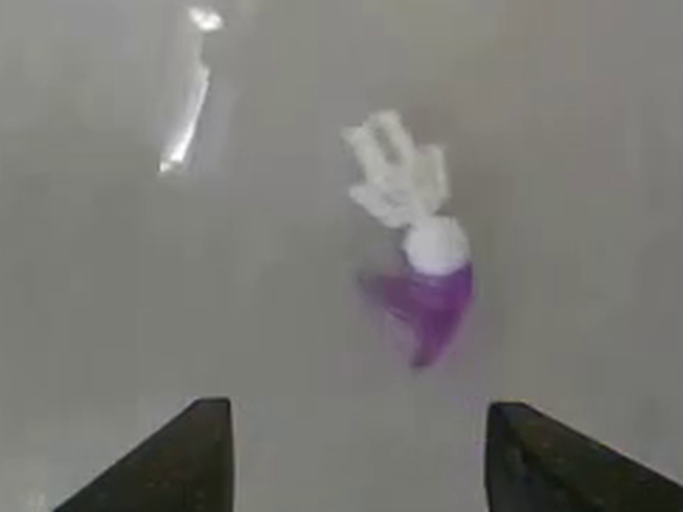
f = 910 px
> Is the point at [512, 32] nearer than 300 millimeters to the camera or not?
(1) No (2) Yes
(2)
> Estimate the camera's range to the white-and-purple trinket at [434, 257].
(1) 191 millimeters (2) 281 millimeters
(1)
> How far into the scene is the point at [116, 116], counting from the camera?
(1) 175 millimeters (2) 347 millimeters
(1)
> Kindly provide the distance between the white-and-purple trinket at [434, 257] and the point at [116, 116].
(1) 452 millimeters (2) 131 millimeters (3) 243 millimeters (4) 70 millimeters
(4)
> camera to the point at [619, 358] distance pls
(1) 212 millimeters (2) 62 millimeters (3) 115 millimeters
(1)
